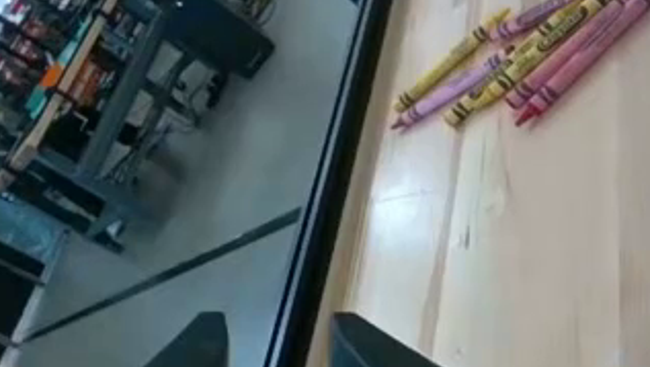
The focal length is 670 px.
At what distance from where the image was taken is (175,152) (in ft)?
13.154

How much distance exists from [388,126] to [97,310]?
3.578m

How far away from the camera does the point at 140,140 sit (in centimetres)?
357.2

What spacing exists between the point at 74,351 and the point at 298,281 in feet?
11.668

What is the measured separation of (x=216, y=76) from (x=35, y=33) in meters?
1.098

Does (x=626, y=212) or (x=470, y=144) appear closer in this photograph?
(x=626, y=212)

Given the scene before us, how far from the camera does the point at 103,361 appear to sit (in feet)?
10.511

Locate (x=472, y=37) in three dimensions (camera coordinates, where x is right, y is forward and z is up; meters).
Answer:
(0.091, 0.445, 0.091)

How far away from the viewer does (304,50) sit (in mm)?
3393

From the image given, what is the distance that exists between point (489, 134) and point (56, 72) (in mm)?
3108

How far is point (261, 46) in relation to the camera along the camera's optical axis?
3.708m

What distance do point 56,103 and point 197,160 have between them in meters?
0.920

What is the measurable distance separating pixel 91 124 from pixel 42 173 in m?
0.351

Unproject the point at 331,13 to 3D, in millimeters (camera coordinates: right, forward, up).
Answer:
(16, 3356, 828)

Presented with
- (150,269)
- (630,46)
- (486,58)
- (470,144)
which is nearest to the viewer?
(630,46)

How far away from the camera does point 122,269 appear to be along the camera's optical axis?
3673 mm

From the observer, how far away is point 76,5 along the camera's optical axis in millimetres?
3281

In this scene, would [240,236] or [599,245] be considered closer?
[599,245]

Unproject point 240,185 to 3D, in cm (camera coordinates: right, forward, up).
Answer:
(-39.8, 308.4, -1.1)

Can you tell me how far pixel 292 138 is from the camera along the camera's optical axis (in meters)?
2.915

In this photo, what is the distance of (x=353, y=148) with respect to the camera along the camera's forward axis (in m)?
0.490

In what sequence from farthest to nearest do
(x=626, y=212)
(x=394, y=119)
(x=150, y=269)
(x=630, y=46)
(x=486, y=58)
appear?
(x=150, y=269) → (x=394, y=119) → (x=486, y=58) → (x=630, y=46) → (x=626, y=212)

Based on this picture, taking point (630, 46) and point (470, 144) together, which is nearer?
point (630, 46)
